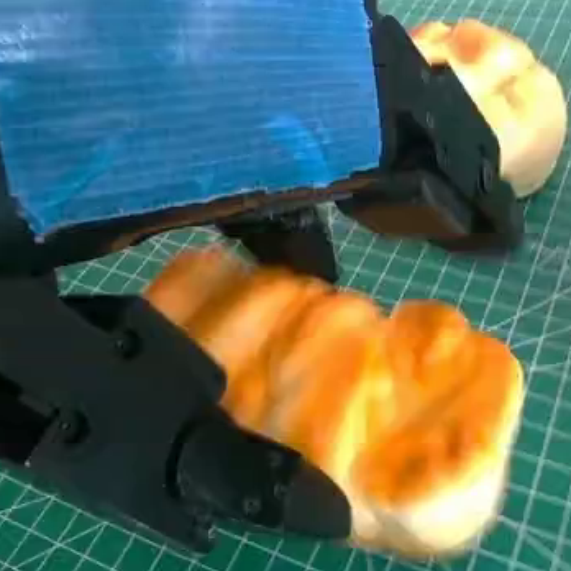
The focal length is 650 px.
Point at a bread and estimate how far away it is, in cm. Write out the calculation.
Position in the image: (519, 95)
Edges: (459, 21), (555, 166)
Apparent span = sqrt((555 - 459)**2 + (166 - 21)**2) = 174 px
Real span ~ 6.2 cm
Depth = focal length * real span / apparent span = 650 * 6.2 / 174 = 23.2 cm
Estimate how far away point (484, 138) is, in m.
0.13
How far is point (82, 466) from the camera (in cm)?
7.6
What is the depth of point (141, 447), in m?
0.08
